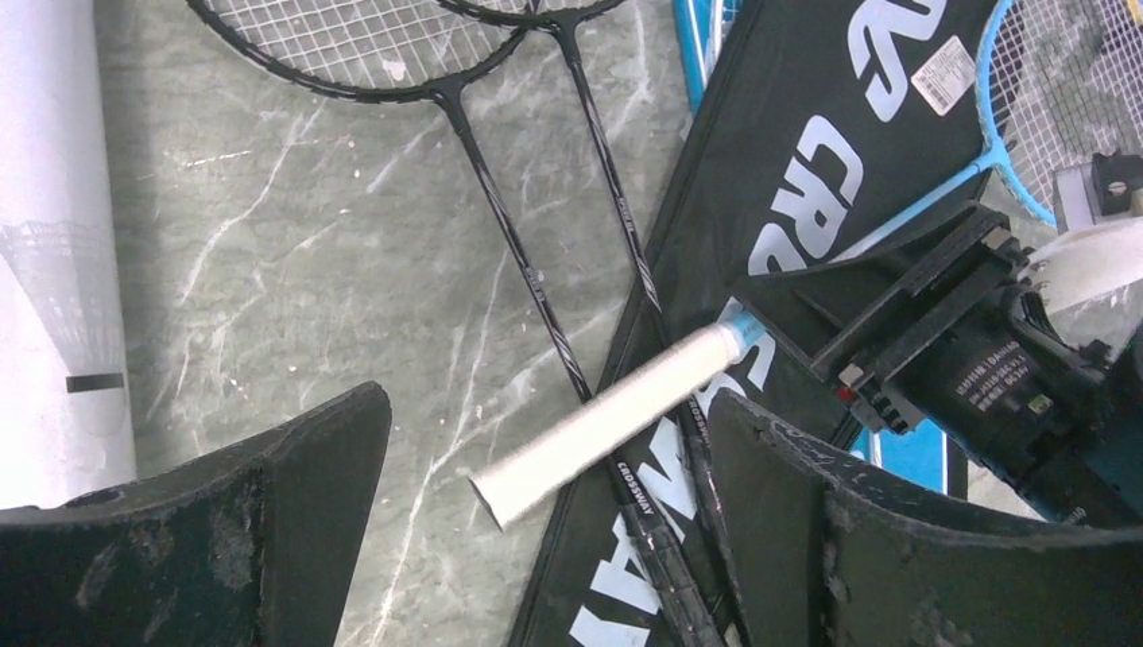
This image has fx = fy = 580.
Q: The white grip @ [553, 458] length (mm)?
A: 163
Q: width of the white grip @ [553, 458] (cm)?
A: 2.6
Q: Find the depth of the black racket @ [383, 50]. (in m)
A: 0.307
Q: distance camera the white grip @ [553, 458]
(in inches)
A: 11.3
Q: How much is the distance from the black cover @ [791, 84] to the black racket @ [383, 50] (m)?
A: 0.246
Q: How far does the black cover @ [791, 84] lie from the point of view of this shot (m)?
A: 0.365
